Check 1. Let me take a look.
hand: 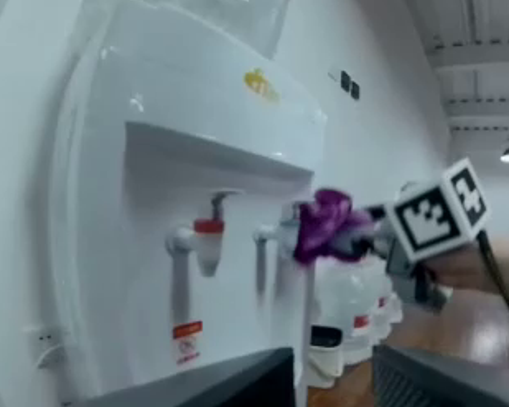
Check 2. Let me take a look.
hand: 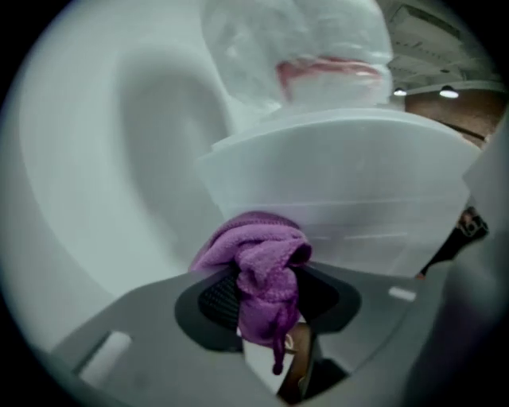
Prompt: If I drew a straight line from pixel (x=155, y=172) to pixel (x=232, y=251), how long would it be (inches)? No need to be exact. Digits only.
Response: 8

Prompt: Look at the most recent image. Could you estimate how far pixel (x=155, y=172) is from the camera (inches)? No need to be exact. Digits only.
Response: 6

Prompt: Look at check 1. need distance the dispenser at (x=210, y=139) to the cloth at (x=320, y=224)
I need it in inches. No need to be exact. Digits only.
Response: 7

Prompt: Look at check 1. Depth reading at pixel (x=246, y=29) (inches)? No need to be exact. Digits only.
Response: 12

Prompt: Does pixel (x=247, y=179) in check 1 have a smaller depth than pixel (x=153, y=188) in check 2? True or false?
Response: False

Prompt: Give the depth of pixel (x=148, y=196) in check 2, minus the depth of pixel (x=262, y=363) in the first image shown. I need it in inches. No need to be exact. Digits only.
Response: 3

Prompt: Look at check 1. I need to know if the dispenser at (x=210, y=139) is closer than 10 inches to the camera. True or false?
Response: True

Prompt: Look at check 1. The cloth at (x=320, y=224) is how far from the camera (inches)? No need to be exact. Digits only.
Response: 12

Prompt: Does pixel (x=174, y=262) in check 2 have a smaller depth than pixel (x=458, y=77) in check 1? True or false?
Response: True

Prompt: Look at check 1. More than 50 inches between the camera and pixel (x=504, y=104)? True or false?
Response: True

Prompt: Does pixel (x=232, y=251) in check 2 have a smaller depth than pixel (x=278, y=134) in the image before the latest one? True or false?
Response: True

